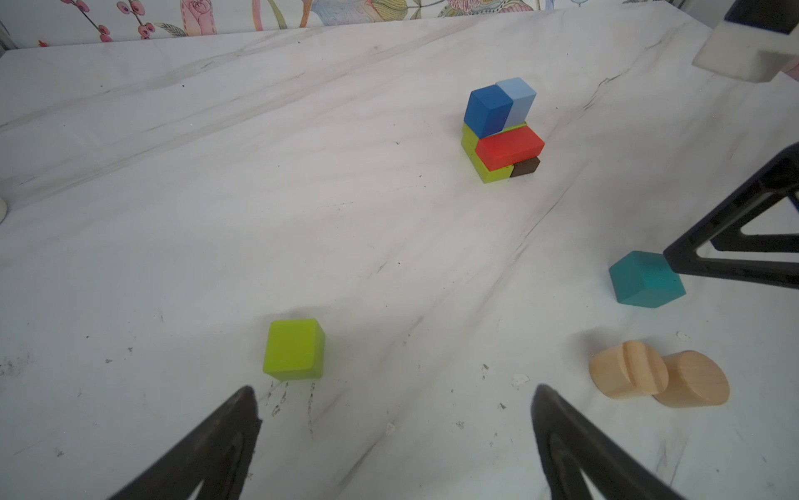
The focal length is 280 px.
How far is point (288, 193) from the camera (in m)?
0.277
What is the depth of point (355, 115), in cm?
34.1
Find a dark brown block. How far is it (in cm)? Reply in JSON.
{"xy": [525, 167], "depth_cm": 28.8}
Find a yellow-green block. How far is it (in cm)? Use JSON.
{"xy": [295, 344], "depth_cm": 17.6}
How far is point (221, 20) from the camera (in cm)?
45.9
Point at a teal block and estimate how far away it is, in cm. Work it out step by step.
Position in the image: (647, 285)
Edges: (632, 251), (656, 307)
Apparent size = √((656 - 632)² + (307 - 251)²) = 61 px
Real size ≈ 4.5 cm
Distance from the camera = focal length · real size / apparent size = 280 · 4.5 / 61 = 20.7 cm
